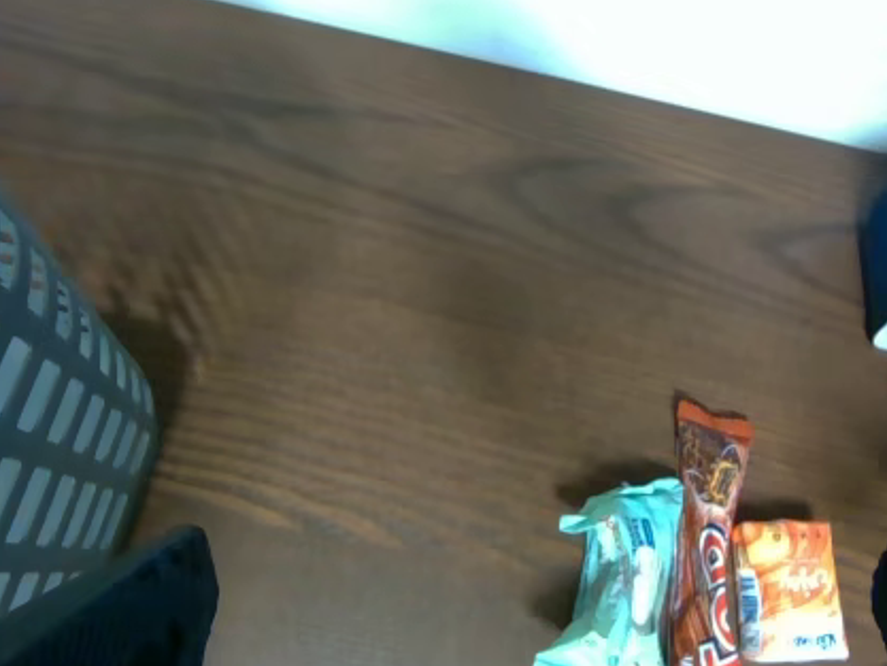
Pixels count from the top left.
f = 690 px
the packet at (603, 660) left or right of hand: Right
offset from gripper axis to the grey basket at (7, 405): 17.6 centimetres to the left and 5.2 centimetres down
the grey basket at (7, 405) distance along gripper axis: 11.9 centimetres
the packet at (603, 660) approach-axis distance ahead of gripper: 16.6 centimetres
